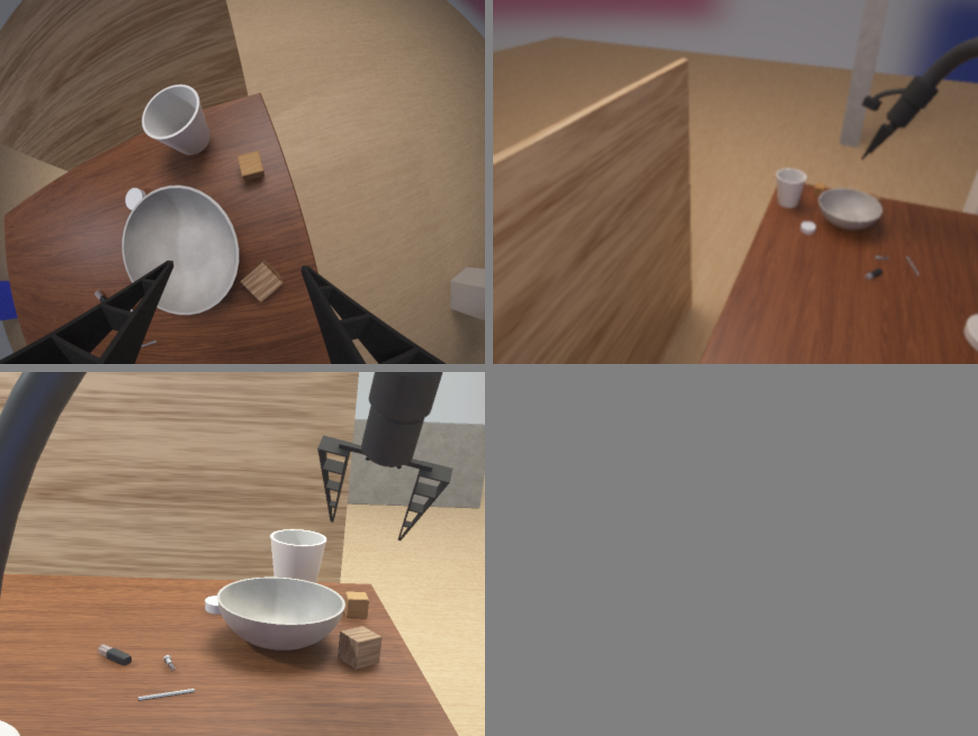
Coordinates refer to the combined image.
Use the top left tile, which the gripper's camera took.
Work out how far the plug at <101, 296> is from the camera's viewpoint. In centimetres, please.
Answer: 26.1 centimetres
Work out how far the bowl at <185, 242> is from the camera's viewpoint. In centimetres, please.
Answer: 26.8 centimetres
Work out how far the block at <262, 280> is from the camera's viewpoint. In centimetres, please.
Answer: 21.3 centimetres
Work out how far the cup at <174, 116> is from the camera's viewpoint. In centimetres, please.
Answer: 28.4 centimetres
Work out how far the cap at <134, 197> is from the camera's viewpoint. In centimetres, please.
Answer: 28.7 centimetres
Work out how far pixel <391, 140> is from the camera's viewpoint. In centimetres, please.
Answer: 88.5 centimetres
